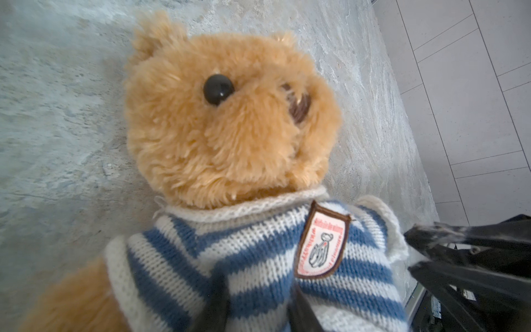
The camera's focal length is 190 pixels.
the badge at pixel (321, 244) gripper-relative location ... 3.0 cm right, then 2.4 cm up, then 0.1 cm forward
